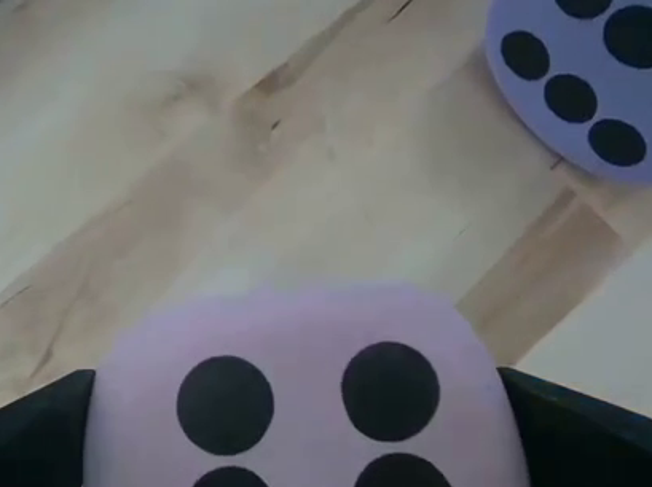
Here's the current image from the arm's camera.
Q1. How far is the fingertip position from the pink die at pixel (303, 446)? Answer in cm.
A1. About 3.7 centimetres.

